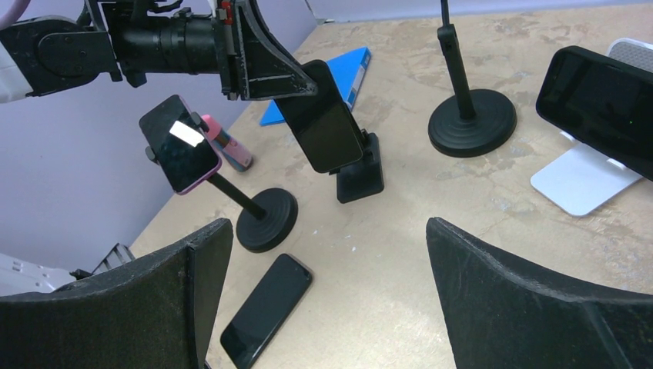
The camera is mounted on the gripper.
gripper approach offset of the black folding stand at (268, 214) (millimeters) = 215
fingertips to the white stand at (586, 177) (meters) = 0.326
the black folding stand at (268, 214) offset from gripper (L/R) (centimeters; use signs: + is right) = -9.9
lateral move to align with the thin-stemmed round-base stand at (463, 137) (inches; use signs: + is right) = 6.7
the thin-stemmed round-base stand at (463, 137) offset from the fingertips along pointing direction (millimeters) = 239
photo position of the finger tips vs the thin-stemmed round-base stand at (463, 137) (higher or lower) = lower
